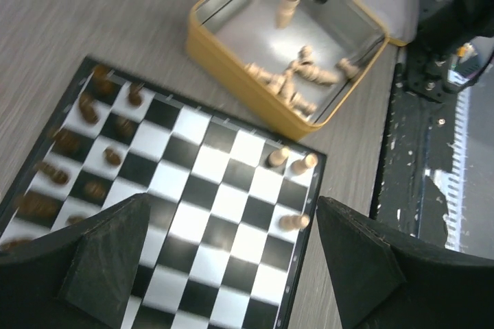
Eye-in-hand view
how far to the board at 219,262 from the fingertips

roughly 15.8 cm

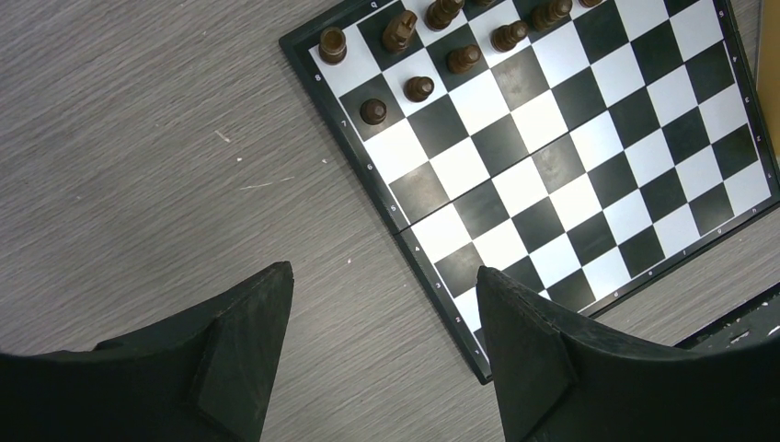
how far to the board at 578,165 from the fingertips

roughly 19.6 cm

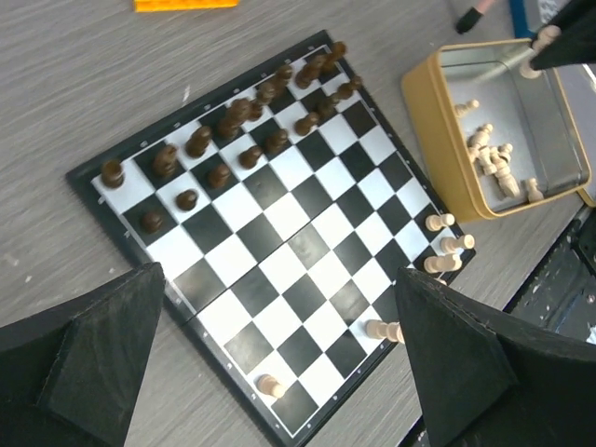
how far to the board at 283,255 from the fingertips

roughly 19.8 cm

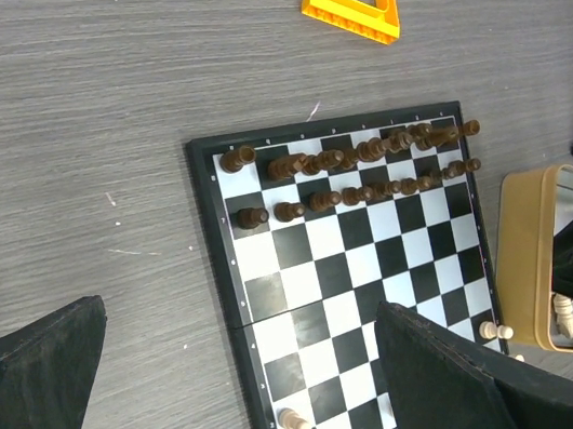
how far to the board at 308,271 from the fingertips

roughly 23.1 cm

